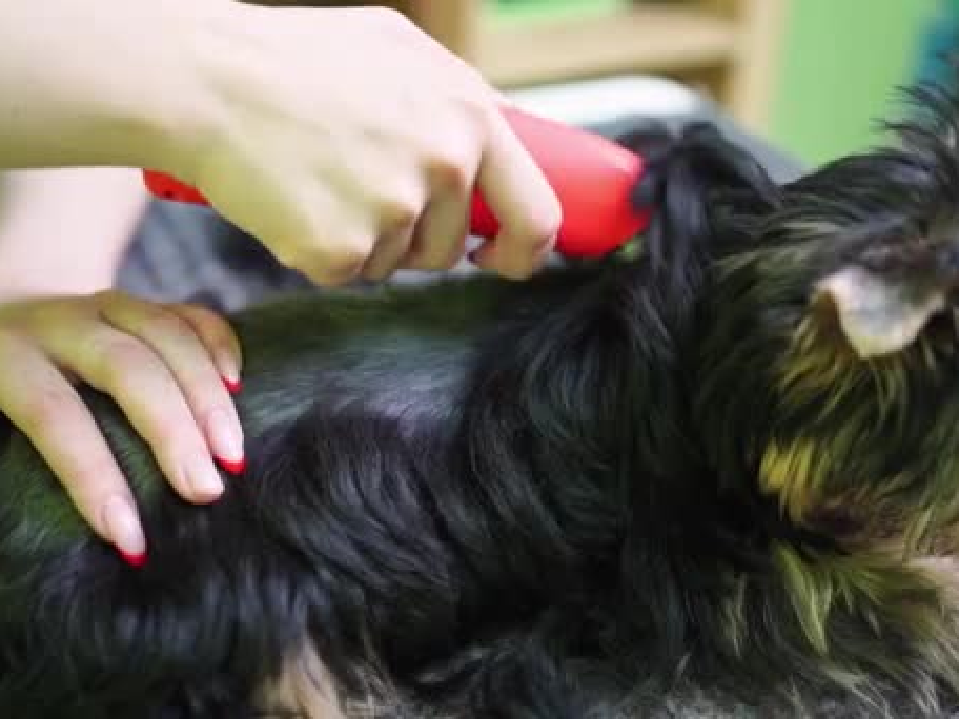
Work out how far the point at (583,461) is from the camera's viewpoint. No need to be exact. 29 inches
Work out how far the red grooming clipper is from the camera's viewpoint. No need to be exact. 28 inches
Work out how far the point at (289,85) is from the camera's viewpoint. No need to be exact. 26 inches
Work out how far the point at (47,591) is from the camera's viewpoint. No need to be exact. 27 inches
Work out how far the point at (261,179) is from the camera's viewpoint. No need to be exact. 26 inches
Judging from the image, how far is the red grooming clipper at (566,171) from the point at (583,461)? No need to be exact. 4 inches
